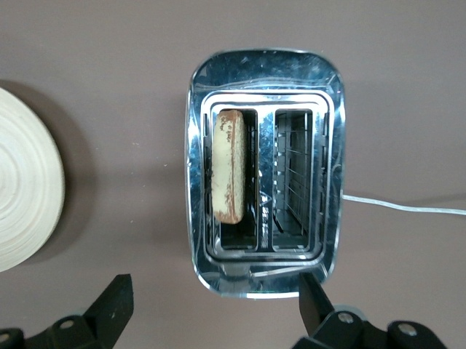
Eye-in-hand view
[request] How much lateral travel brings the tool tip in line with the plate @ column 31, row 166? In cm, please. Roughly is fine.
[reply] Left 30 cm.
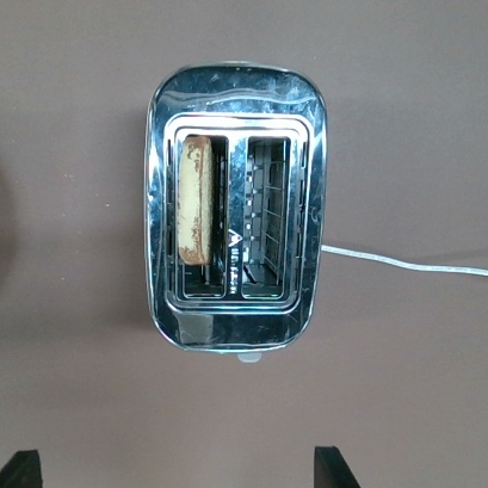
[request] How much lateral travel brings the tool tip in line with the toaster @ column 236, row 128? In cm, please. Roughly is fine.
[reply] Right 4 cm.
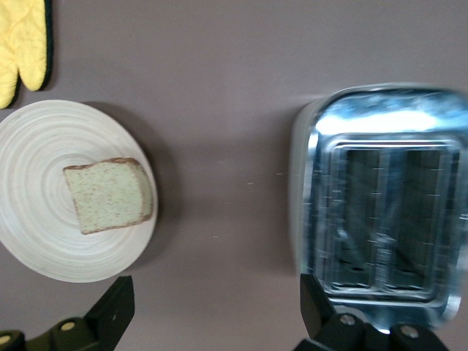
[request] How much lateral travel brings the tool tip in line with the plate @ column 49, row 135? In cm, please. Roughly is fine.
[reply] Left 29 cm.
